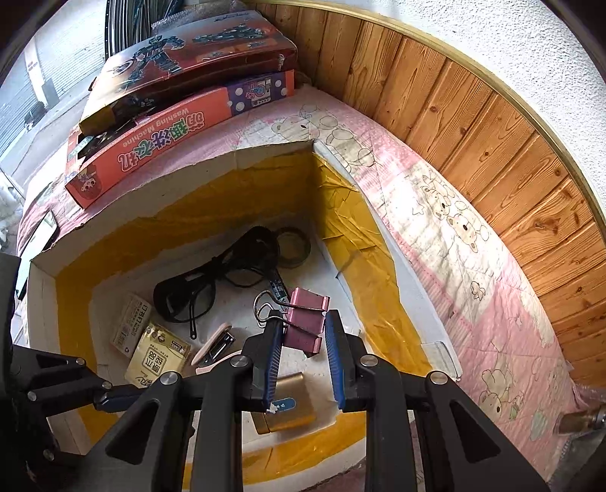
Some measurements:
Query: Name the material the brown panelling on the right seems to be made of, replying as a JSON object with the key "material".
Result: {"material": "wood"}
Query: what is distance of the pink binder clip at column 307, row 303 to the camera
[centimetres] Round it. Digits only.
Result: 13
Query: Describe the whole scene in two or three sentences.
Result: A black gripper holds a pink metal binder clip over an open white box lined with yellow-brown tape, which holds a black cable and several small items. The box rests on a pink quilted cloth printed with cartoon bears, with two colourful illustrated boxes stacked behind it. Vertical wooden panelling and a white textured wall curve across the upper right.
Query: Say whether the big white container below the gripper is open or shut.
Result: It is open at the top, so its contents can be seen.
Query: From the camera, how far is point column 136, row 215? [centimetres] Round it. Digits only.
Result: 16
